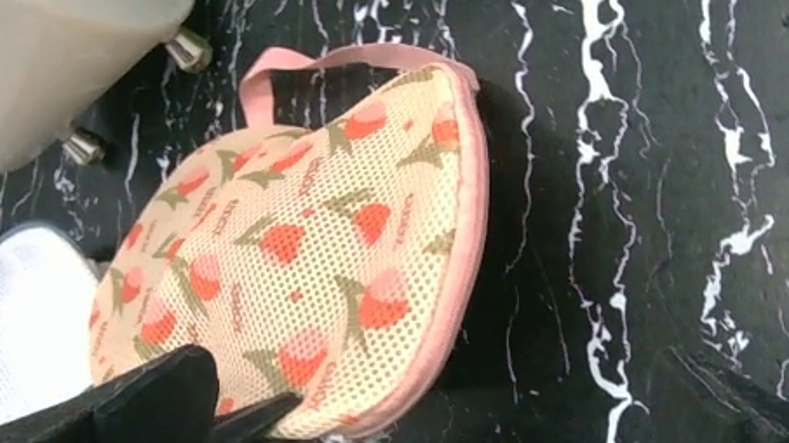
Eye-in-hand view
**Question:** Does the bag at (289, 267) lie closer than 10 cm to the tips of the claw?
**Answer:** No.

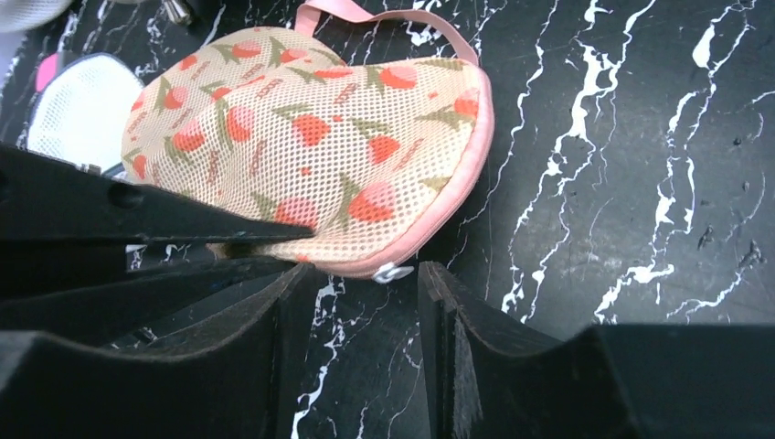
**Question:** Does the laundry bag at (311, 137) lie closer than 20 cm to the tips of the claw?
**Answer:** Yes.

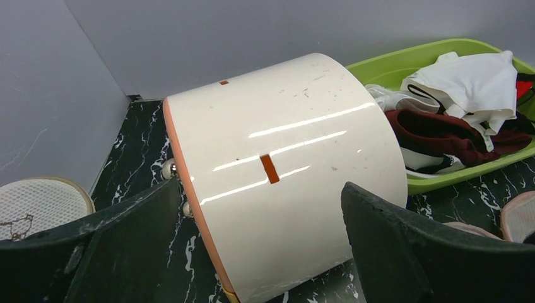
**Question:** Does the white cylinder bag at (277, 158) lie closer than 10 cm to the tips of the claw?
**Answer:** Yes.

